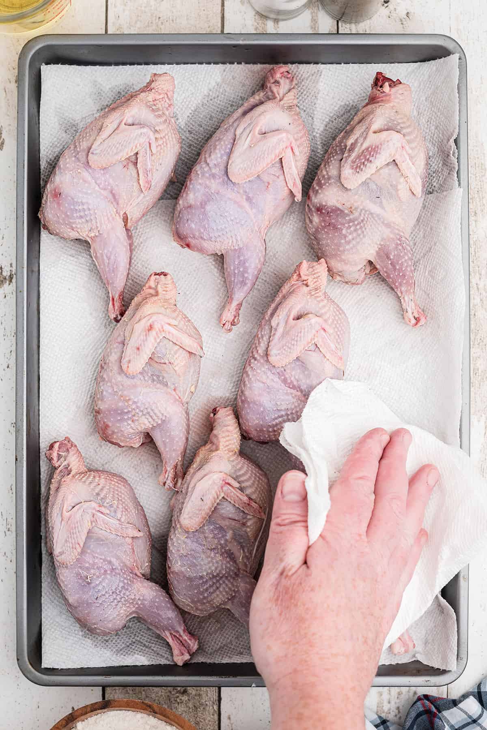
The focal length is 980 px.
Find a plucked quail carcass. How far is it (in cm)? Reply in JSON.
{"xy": [244, 186], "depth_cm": 60.0}
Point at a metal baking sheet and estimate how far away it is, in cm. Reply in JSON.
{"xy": [29, 314], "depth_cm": 62.1}
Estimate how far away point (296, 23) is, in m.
0.644
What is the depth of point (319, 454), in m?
0.559
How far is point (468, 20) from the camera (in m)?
0.654
